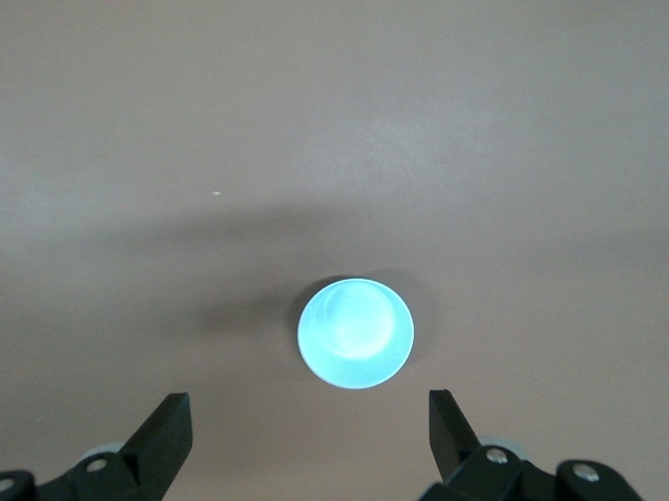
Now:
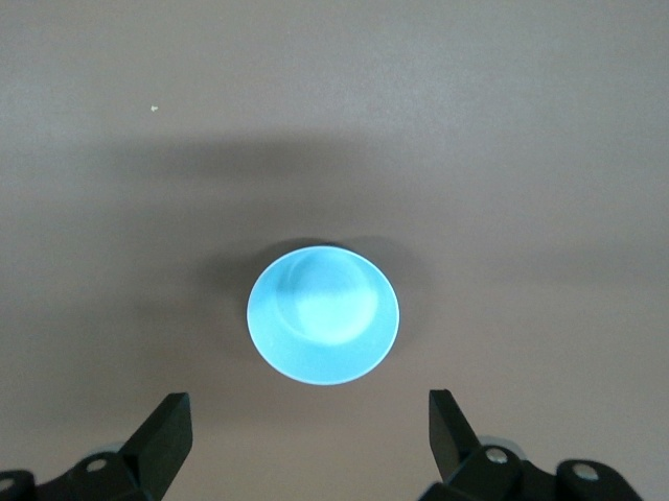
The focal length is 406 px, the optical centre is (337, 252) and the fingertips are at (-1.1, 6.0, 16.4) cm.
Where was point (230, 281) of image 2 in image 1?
[279, 317]
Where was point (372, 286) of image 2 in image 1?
[390, 306]
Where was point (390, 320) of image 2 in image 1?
[407, 331]
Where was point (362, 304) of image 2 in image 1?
[383, 322]
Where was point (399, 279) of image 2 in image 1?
[410, 299]
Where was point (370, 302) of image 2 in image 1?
[389, 319]
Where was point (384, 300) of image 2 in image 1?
[400, 316]
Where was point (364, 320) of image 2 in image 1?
[386, 335]
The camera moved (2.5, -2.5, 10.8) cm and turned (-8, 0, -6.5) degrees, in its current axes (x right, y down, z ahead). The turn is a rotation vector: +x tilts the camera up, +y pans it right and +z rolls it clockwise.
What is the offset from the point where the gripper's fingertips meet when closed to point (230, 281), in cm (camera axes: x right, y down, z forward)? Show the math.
Match in image 1: (279, 317)
Lens distortion: small
Without the rotation = (279, 317) rotated by (8, 0, 6.5) degrees = (276, 253)
Shift in x = 276 − 230 = 46 px
Pixels from centre = 276 − 337 = -61 px
Depth = (focal length × move right − pixels from centre × move ahead) / shift = (406 × 2.5 − (-61) × 10.8) / 46 = (1015 − (-658.8)) / 46 = 1673.8 / 46 = 36.4 cm
Right of the camera = (x − centre x) × depth / focal length = (230 − 337) × 36.4 / 406 = -9.6 cm
Down from the camera = (y − centre y) × depth / focal length = (281 − 252) × 36.4 / 406 = 2.6 cm
Offset = (right, down, depth) − fingertips = (-9.6, 2.6, 36.4) − (-1.1, 6.0, 16.4) = (-8.5, -3.4, 20.0) cm
Would closing now pinch that exact spot? no
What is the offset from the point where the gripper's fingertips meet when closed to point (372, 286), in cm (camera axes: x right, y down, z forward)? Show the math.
Match in image 1: (390, 306)
Lens distortion: small
Without the rotation = (390, 306) rotated by (8, 0, 6.5) degrees = (386, 255)
Shift in y = 255 − 286 = -31 px
Pixels from centre = 255 − 252 = 3 px
Depth = (focal length × move down − pixels from centre × move ahead) / shift = (406 × (-2.5) − 3 × 10.8) / (-31) = (-1015 − 32.4) / (-31) = -1047.4 / (-31) = 33.8 cm
Right of the camera = (x − centre x) × depth / focal length = (372 − 337) × 33.8 / 406 = 2.9 cm
Down from the camera = (y − centre y) × depth / focal length = (286 − 252) × 33.8 / 406 = 2.8 cm
Offset = (right, down, depth) − fingertips = (2.9, 2.8, 33.8) − (-1.1, 6.0, 16.4) = (4.0, -3.2, 17.4) cm
Would closing now pinch that exact spot? no
